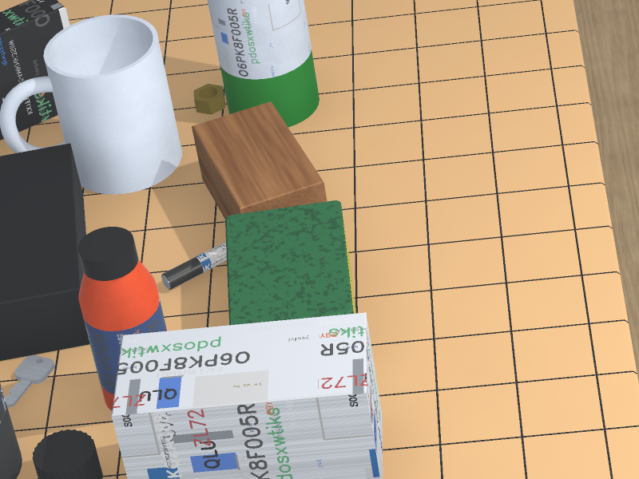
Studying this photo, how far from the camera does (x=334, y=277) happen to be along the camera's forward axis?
3.920ft

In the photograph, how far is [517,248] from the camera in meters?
1.259

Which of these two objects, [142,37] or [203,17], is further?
[203,17]

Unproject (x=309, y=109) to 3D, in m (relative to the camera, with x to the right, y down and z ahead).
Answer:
(-0.006, -0.084, 1.394)

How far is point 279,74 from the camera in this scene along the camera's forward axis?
136.5cm

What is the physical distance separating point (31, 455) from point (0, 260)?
0.432ft

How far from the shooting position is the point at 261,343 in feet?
3.626

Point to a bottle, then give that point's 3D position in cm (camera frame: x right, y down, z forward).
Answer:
(115, 299), at (-10.8, 3.2, 113.9)

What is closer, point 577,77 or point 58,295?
point 58,295

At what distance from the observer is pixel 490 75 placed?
1.406 metres

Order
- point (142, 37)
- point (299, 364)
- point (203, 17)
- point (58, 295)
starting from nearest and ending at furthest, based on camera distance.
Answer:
point (299, 364), point (58, 295), point (142, 37), point (203, 17)

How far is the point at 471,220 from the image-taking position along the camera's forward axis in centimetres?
128.6

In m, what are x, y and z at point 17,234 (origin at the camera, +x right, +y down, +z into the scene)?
(-0.177, -0.003, 1.265)

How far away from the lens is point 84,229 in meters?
1.317

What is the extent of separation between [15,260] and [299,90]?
0.237 meters

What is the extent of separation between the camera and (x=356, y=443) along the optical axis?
1.086m

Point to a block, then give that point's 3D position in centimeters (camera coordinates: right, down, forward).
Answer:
(255,163), at (-3.8, -4.6, 128.8)

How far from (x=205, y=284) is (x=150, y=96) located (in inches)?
5.21

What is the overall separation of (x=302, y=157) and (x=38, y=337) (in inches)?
7.51
